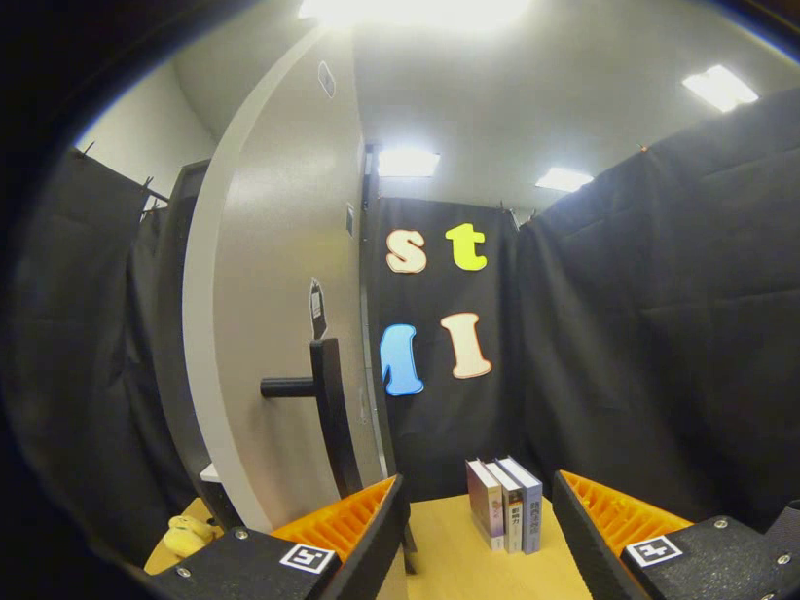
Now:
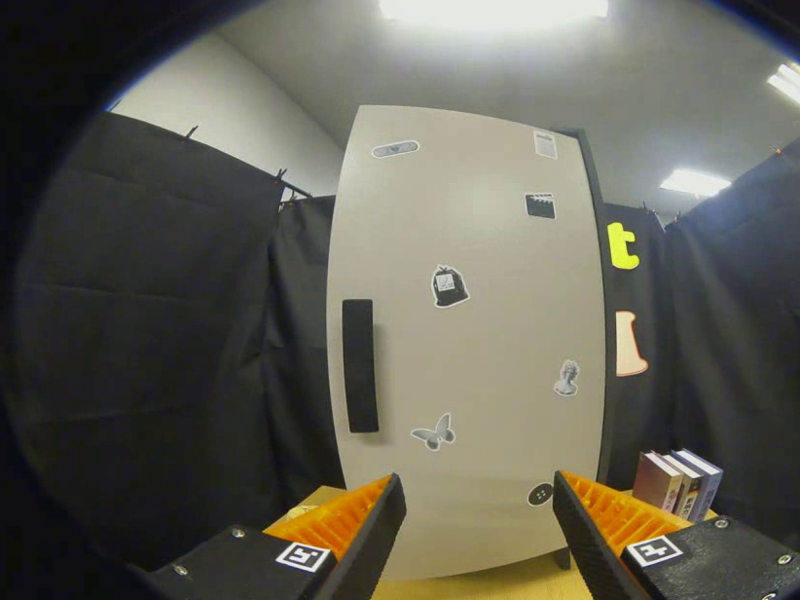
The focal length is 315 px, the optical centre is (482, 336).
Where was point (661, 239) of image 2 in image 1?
[513, 238]
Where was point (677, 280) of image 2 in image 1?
[525, 279]
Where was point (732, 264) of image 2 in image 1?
[579, 263]
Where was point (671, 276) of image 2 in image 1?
[519, 275]
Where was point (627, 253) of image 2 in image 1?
[474, 254]
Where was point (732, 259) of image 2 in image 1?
[580, 259]
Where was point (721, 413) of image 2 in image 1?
[569, 415]
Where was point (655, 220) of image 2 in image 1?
[510, 219]
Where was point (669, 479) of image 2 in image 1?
[487, 490]
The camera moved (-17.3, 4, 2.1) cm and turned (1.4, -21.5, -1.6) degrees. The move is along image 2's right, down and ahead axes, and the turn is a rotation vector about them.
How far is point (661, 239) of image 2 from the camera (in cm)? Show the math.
Match in image 1: (513, 238)
Lens distortion: too large to triangulate
Estimated depth ≈ 110.3 cm
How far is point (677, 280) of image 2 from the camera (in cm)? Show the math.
Match in image 1: (525, 279)
Lens distortion: too large to triangulate
Estimated depth ≈ 103.0 cm
